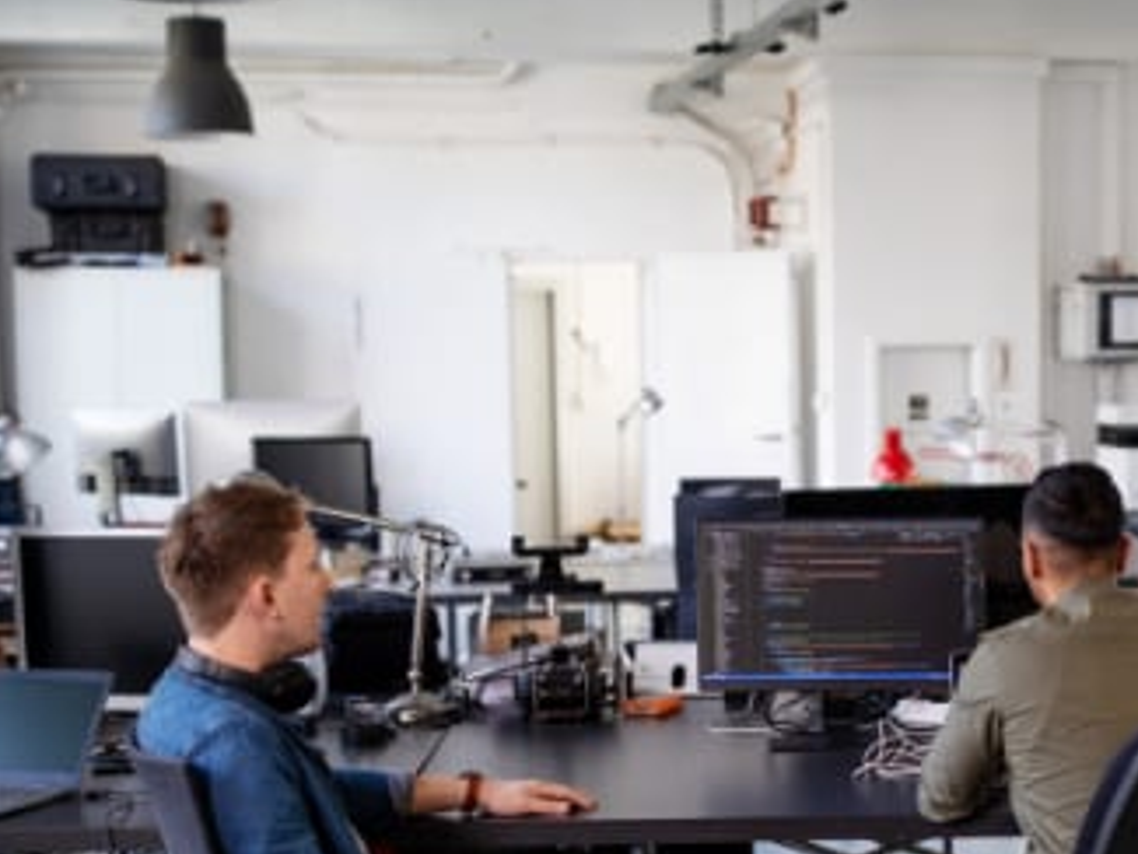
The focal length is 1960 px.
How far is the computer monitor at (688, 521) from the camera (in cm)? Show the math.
Edge pixels: (693, 477), (692, 642)
True size: about 38.1 cm
Size in the image = sqrt((693 - 692)^2 + (642 - 477)^2) = 165 px
Distance = focal length * true size / size in the image = 1960 * 38.1 / 165 = 452.6 cm
